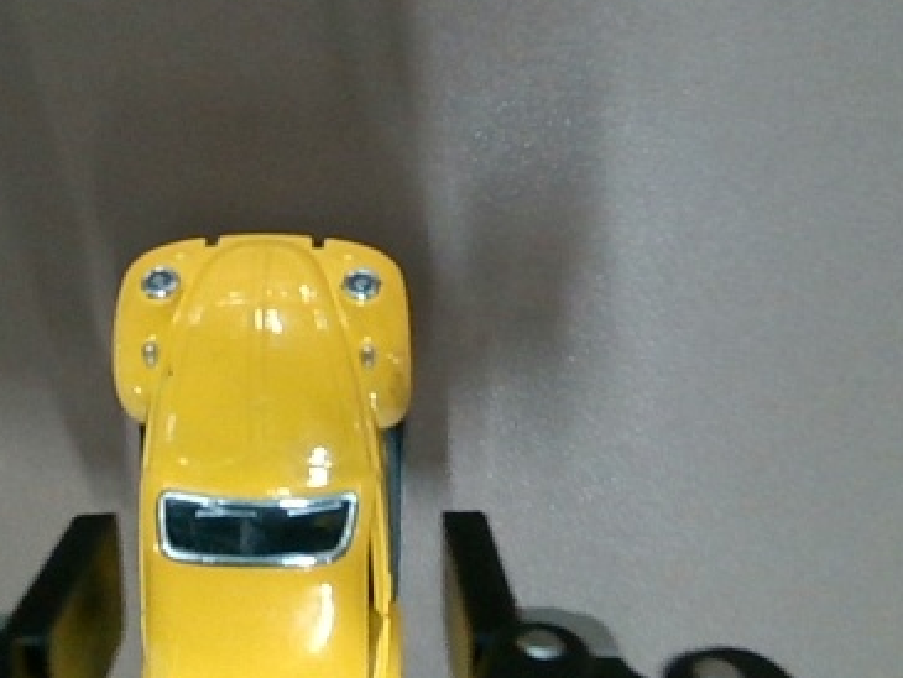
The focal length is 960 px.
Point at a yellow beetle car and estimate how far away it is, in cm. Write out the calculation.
Location: (263, 557)
Opposite edges: (142, 513), (397, 513)
Span in pixels = 397 - 142 = 255 px
True span ~ 3.7 cm
Distance = focal length * true span / span in pixels = 960 * 3.7 / 255 = 13.9 cm
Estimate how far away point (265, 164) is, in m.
0.155
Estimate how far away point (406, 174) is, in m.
0.155
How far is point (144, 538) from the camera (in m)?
0.137
